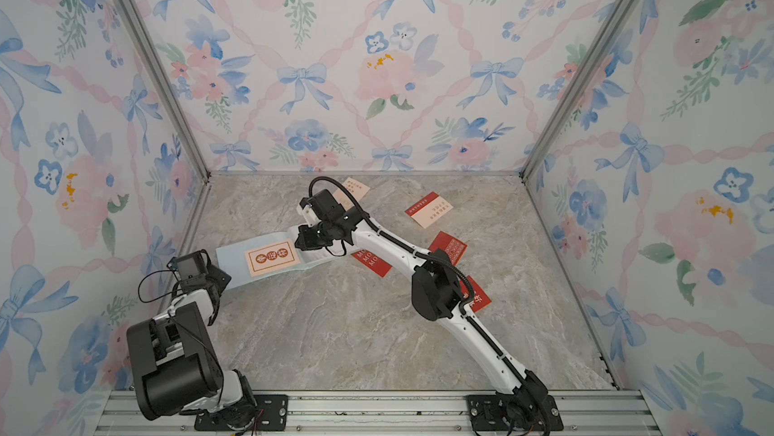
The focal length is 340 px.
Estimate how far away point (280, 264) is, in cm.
96.3
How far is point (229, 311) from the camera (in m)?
0.904
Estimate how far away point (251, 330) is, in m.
0.878
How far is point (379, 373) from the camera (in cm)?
81.4
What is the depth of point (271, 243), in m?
1.016
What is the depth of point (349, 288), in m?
0.953
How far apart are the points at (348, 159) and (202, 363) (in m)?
0.890
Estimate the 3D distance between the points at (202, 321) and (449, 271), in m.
0.459
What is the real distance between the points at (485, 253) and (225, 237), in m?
0.805
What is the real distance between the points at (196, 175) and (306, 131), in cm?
44.7
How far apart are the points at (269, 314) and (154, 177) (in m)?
0.507
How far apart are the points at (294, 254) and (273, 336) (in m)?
0.234
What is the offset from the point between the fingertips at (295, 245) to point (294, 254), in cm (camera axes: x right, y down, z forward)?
-0.3, 2.6, 0.3
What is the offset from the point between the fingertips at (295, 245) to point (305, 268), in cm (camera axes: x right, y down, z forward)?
3.0, 6.7, -0.3
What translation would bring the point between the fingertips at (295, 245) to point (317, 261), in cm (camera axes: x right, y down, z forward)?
6.4, 4.6, -0.2
